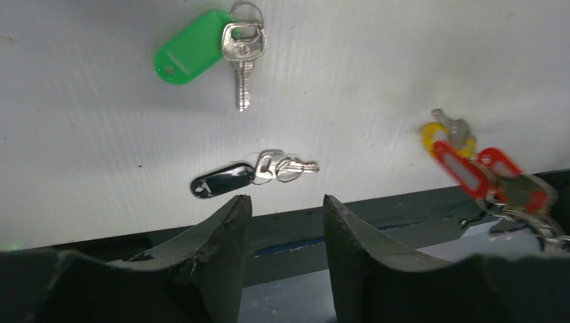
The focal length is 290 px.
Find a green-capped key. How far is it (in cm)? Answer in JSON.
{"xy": [191, 53], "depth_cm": 15.0}
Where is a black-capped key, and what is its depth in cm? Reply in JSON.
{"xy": [226, 180], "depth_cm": 21.6}
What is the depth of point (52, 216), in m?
0.188
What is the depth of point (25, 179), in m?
0.167
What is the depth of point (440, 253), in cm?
46.7
